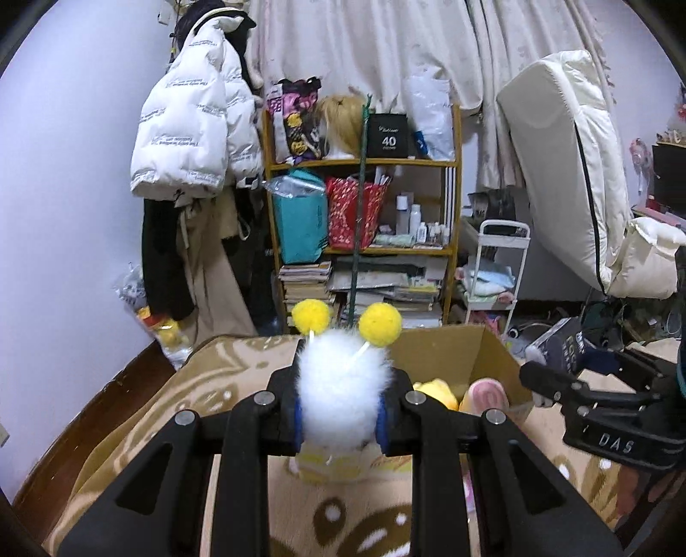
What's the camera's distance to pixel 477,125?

36.2 inches.

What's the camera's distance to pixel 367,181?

35.0 inches.

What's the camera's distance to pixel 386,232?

41.8 inches.

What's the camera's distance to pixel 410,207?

39.5 inches.

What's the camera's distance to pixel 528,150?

28.8 inches.

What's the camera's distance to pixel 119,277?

31.4 inches.

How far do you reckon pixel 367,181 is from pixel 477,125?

24.4 inches.

